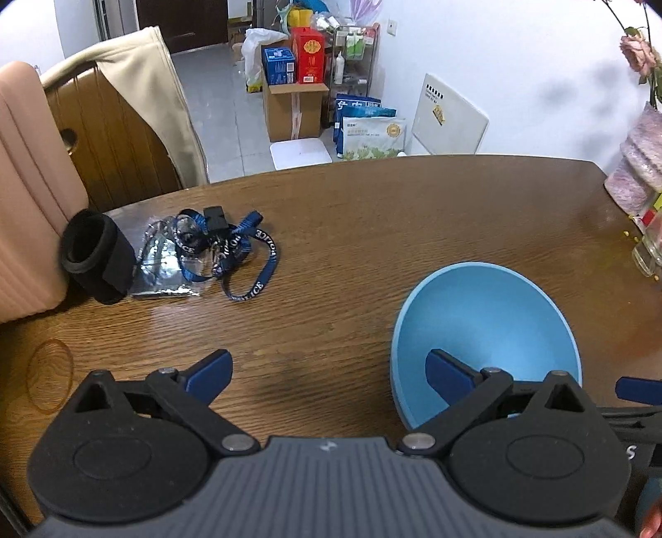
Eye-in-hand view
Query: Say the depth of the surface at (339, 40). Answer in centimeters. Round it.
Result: 130 centimeters
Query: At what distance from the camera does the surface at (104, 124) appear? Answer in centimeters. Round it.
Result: 32 centimeters
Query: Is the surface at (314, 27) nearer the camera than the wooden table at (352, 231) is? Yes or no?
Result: No
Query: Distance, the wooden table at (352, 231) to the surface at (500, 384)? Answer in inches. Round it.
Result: 10 inches
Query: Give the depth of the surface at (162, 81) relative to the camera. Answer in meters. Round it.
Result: 0.32 meters
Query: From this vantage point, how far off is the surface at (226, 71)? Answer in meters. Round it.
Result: 2.51 meters
